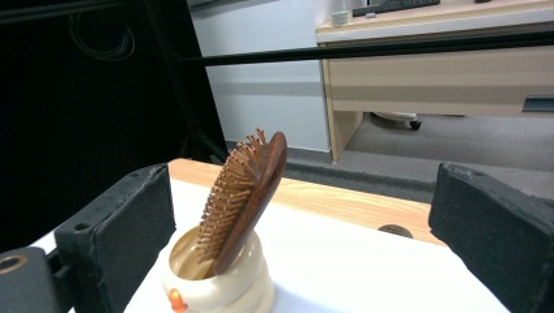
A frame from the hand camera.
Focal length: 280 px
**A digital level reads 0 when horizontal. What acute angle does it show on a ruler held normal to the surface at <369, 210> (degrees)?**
88

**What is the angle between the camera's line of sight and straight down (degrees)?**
62

